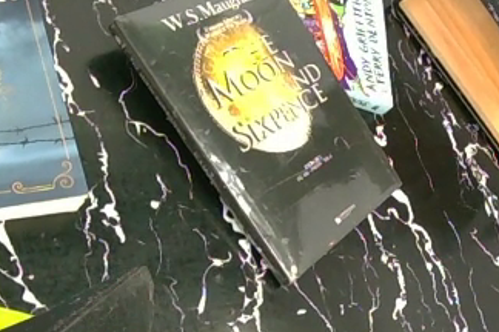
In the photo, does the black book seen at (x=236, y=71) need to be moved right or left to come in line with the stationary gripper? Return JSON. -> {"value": "right"}
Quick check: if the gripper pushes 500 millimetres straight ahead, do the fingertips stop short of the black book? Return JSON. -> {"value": false}
